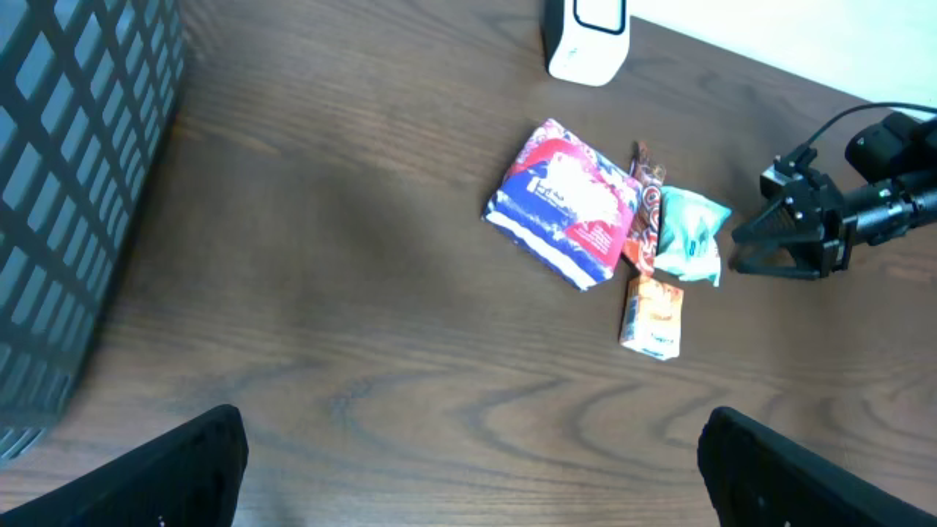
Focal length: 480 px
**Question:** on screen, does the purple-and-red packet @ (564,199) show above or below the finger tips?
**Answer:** above

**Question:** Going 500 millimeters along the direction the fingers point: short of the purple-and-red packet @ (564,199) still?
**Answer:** no

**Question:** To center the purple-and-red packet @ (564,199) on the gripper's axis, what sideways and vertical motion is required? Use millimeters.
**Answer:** right 91 millimeters, down 76 millimeters

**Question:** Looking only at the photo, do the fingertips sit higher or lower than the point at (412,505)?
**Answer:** higher

